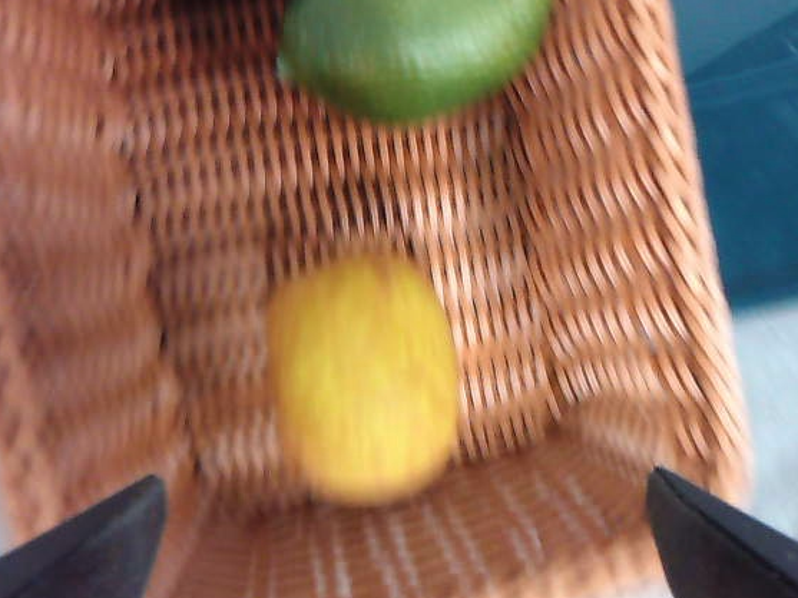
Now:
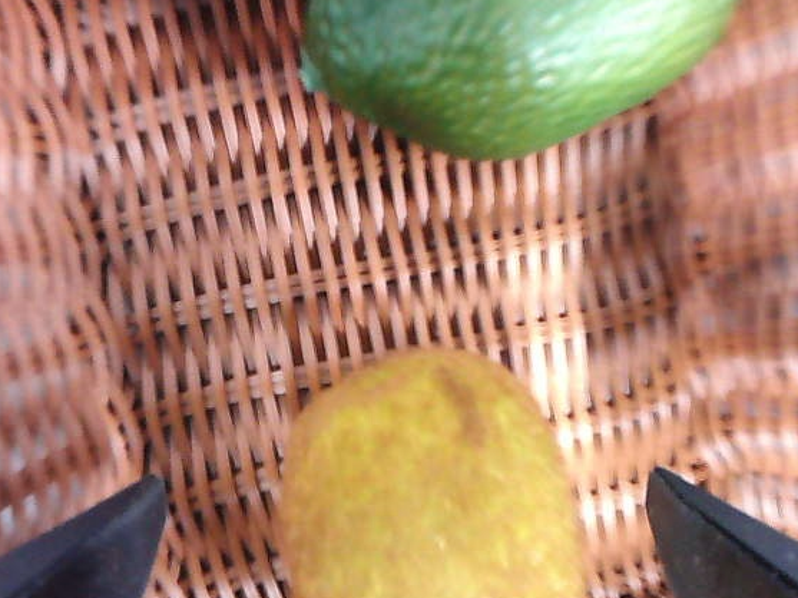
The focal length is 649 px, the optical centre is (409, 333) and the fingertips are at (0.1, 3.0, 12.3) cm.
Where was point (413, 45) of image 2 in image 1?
[348, 51]
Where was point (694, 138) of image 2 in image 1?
[531, 125]
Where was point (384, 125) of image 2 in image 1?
[330, 105]
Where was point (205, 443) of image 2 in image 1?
[205, 336]
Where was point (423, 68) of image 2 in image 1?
[354, 65]
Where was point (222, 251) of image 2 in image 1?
[219, 196]
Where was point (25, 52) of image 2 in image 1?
[88, 54]
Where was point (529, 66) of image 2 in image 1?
[417, 65]
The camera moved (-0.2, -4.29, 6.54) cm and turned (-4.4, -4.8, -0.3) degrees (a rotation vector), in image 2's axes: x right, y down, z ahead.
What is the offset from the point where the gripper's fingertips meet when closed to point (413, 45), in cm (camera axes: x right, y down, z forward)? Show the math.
Same point in image 1: (348, 51)
Lens distortion: small
With the camera's turn undone = (348, 51) rotated by (4.4, 4.8, 0.3) degrees = (403, -9)
Shift in y = -9 − 45 = -54 px
Pixels from centre = -9 − 333 = -342 px
Depth = (focal length × move down − pixels from centre × move ahead) ÷ shift = (649 × (-4.29) − (-342) × 6.54) ÷ (-54) = (-2784.21 − (-2236.68)) ÷ (-54) = -547.53 ÷ (-54) = 10.1 cm
Right of the camera = (x − centre x) × depth ÷ focal length = (413 − 409) × 10.1 ÷ 649 = 0.1 cm
Down from the camera = (y − centre y) × depth ÷ focal length = (45 − 333) × 10.1 ÷ 649 = -4.5 cm
From the fingertips = (right, down, depth) − fingertips = (0.1, -4.5, 10.1) − (0.1, 3.0, 12.3) = (0.0, -7.5, -2.2) cm
Between the fingers? no
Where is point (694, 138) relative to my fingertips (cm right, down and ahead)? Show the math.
Same point in image 1: (531, 125)
Lens distortion: small
With the camera's turn undone = (531, 125) rotated by (4.4, 4.8, 0.3) degrees = (594, 65)
Shift in x = 594 − 694 = -100 px
Pixels from centre = 594 − 409 = 185 px
Depth = (focal length × move right − pixels from centre × move ahead) ÷ shift = (649 × (-0.2) − 185 × 6.54) ÷ (-100) = (-129.8 − 1209.9) ÷ (-100) = -1339.7 ÷ (-100) = 13.4 cm
Right of the camera = (x − centre x) × depth ÷ focal length = (694 − 409) × 13.4 ÷ 649 = 5.9 cm
Down from the camera = (y − centre y) × depth ÷ focal length = (138 − 333) × 13.4 ÷ 649 = -4.0 cm
From the fingertips = (right, down, depth) − fingertips = (5.9, -4.0, 13.4) − (0.1, 3.0, 12.3) = (5.8, -7.0, 1.1) cm
Between the fingers? no
